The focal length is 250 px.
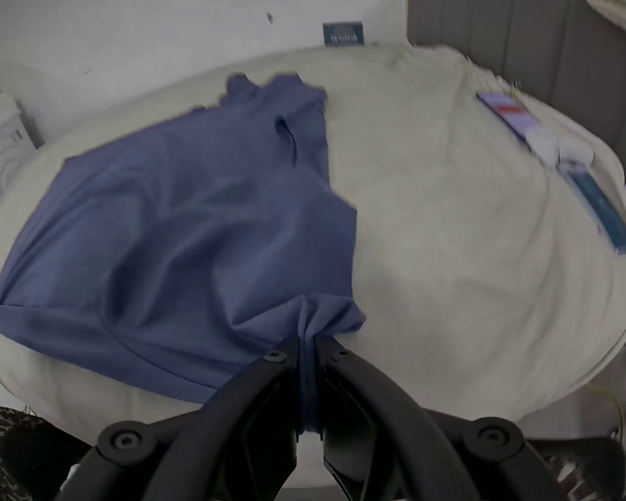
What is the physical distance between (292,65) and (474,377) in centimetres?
75.1

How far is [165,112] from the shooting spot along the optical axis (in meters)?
0.45

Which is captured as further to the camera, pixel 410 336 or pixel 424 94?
pixel 424 94

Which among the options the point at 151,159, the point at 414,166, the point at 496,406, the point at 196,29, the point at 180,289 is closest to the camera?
the point at 496,406

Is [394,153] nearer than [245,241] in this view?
No

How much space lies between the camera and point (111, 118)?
58.1 centimetres

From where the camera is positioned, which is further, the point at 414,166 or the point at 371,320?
the point at 414,166

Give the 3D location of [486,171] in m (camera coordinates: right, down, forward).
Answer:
(0.190, -0.083, 0.218)

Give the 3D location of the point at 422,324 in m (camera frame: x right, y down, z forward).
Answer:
(0.071, 0.048, 0.146)

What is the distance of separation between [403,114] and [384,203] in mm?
188

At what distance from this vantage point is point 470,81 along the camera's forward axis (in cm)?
36.7

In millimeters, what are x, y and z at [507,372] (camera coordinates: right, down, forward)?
(126, 83, 117)

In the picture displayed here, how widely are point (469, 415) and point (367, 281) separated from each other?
0.12 m

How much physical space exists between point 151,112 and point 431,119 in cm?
63.7

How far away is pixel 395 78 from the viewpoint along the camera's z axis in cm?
39.5

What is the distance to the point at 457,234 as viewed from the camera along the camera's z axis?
0.18 meters

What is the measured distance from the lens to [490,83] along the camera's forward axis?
1.140 feet

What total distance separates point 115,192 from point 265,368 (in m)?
0.35

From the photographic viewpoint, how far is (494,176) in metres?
0.21

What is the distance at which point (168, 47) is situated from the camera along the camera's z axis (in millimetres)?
727

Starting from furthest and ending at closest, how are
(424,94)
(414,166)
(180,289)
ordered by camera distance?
(424,94) > (414,166) > (180,289)

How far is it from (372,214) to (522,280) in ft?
0.45

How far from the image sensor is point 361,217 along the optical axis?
0.20 metres
